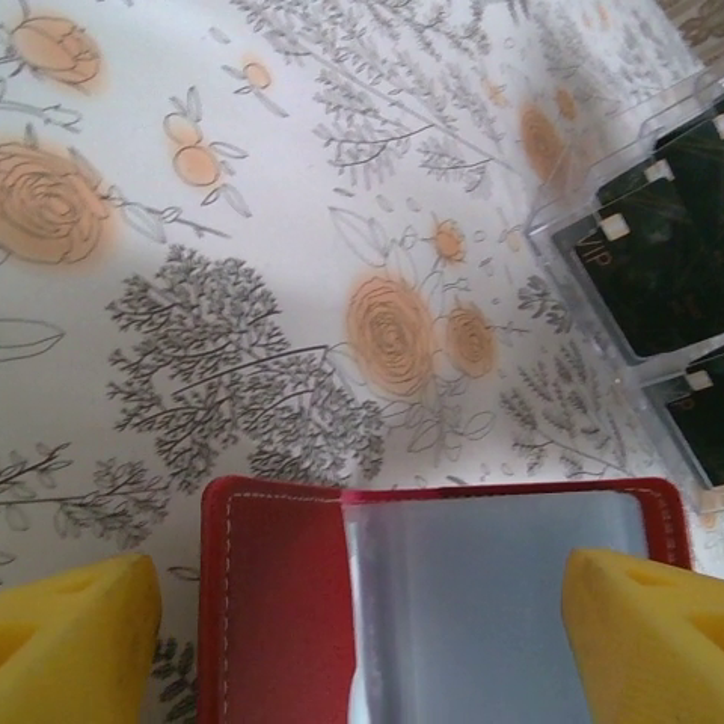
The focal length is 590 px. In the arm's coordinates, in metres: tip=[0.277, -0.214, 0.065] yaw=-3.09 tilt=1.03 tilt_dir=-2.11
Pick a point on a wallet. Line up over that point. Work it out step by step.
Wallet: pixel (356, 607)
Where the gripper would land: (202, 577)
Offset right in the image ≈ 0.039 m
Offset up in the image ≈ -0.008 m
Image right, in the arm's axes = (cos(yaw), sin(yaw)) = (cos(-3.09), sin(-3.09)) = (-0.999, -0.052)
Image up, in the arm's axes = (-sin(yaw), cos(yaw)) = (0.052, -0.999)
Move = offset right * image right + offset up * image up = 0.039 * (-0.999, -0.052) + (-0.008) * (0.052, -0.999) = (-0.039, 0.006) m
Target = tip + move = (0.277, -0.214) + (-0.039, 0.006) = (0.238, -0.208) m
Length of the move = sqrt((-0.039)^2 + 0.006^2) = 0.039 m
Lined up already (within 0.02 m)? 0.039 >= 0.02, so no
